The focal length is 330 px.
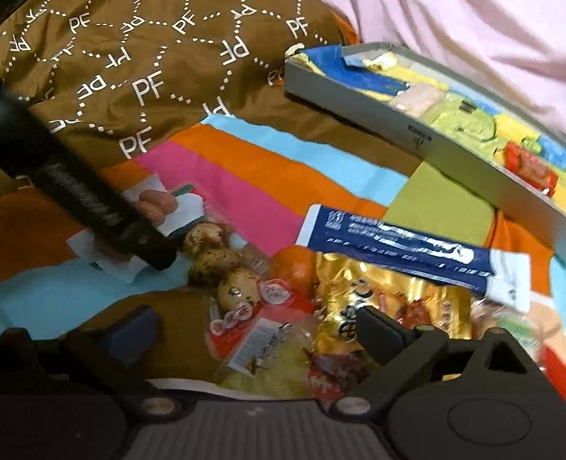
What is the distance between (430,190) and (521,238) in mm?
89

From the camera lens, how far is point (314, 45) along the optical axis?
1.209ft

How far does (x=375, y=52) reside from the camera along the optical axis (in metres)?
0.438

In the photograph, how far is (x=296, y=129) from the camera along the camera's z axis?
0.317m

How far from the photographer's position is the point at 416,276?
0.649 ft

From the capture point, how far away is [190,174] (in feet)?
0.843

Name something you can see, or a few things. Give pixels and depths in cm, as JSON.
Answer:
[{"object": "brown quilt", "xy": [146, 51], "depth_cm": 31.4}, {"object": "gold packet", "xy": [379, 294], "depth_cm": 17.5}, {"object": "red-and-white packet", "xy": [253, 334], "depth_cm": 16.0}, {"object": "grey shallow box", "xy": [366, 114], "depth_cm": 28.9}, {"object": "long blue sachet", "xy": [397, 244], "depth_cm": 21.3}]

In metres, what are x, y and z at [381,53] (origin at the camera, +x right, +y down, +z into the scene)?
(0.155, -0.268, 0.445)

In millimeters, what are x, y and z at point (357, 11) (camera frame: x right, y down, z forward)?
(124, -342, 435)

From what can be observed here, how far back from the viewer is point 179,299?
7.01 inches

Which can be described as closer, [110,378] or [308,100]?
[110,378]

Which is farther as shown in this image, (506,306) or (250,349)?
(506,306)

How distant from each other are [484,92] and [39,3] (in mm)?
624

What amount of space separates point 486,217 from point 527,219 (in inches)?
1.49

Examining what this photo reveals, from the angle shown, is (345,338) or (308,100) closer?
(345,338)

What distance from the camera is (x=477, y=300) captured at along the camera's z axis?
183mm

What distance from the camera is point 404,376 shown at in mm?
67

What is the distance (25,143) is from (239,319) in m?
0.129
